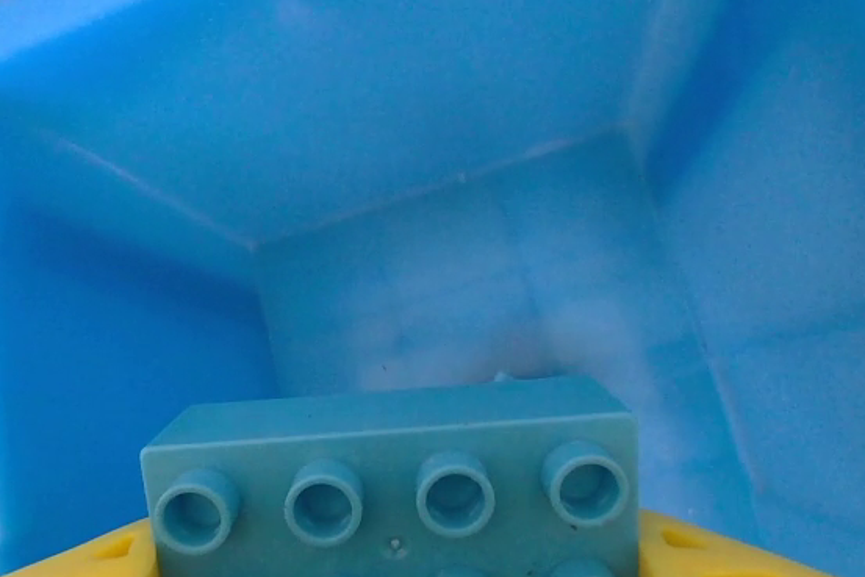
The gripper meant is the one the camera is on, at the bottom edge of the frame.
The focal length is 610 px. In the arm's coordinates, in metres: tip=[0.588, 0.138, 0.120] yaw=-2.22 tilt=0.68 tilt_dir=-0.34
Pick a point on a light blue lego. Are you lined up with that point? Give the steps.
Light blue lego: at (388, 530)
Spot straight below the gripper: (397, 550)
Gap right in the image ≈ 0.004 m
Gap up in the image ≈ 0.005 m
Image right, in the arm's axes = (cos(yaw), sin(yaw)) = (cos(-2.22), sin(-2.22)) = (-0.605, -0.797)
Image up, in the arm's axes = (-sin(yaw), cos(yaw)) = (0.797, -0.605)
Move = gap right × image right + gap up × image up = 0.004 × (-0.605, -0.797) + 0.005 × (0.797, -0.605) = (0.002, -0.006) m
New position = tip + move = (0.588, 0.138) + (0.002, -0.006) = (0.590, 0.132) m
Length of the move = √(0.002² + (-0.006)²) = 0.006 m
Lined up (within 0.02 m)? 0.006 < 0.02, so yes
